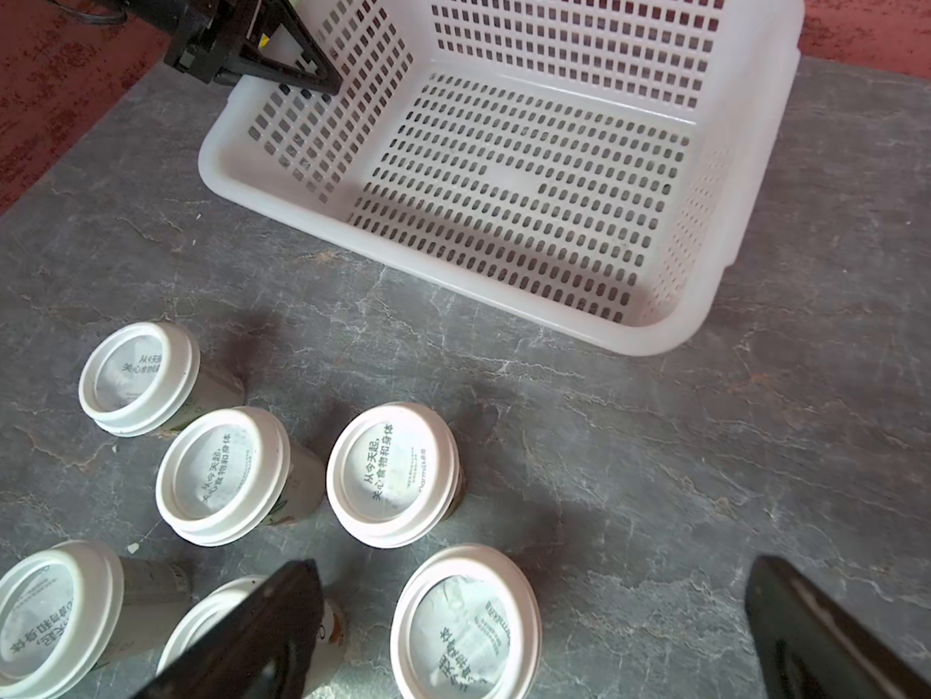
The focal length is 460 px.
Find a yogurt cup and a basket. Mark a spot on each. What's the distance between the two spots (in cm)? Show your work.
Yogurt cup: at (82, 605), depth ≈ 23.9 cm
Basket: at (536, 148), depth ≈ 39.9 cm
Offset across the image ≈ 37.0 cm
Depth offset = 39.9 − 23.9 = 16.0 cm
Total distance = √(offset across the image² + depth offset²) = √(37.0² + 16.0²) = 40.3 cm
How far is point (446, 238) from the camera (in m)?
0.380
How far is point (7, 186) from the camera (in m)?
0.540
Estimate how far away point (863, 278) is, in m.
0.326
